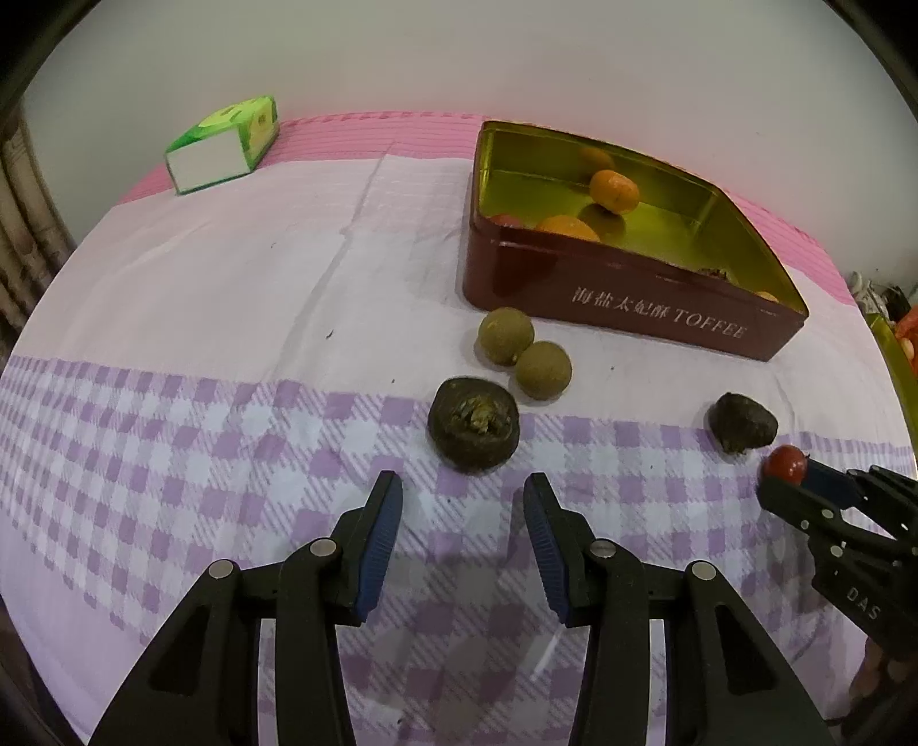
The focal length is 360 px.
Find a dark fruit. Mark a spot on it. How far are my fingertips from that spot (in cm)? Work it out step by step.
Where the fingertips would meet: pixel (460, 482), depth ≈ 13.1 cm
Dark fruit: pixel (473, 420), depth ≈ 12.2 cm
Ahead = object depth − fingertip depth = 12.2 − 13.1 = -0.9 cm
Right of the fingertips ≈ 0.5 cm
Down from the fingertips ≈ -2.4 cm
Distance = √(ahead² + right² + down²) = √((-0.9)² + 0.5² + (-2.4)²) = 2.6 cm
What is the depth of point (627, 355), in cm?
17.2
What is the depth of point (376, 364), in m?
0.15
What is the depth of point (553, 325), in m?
0.18
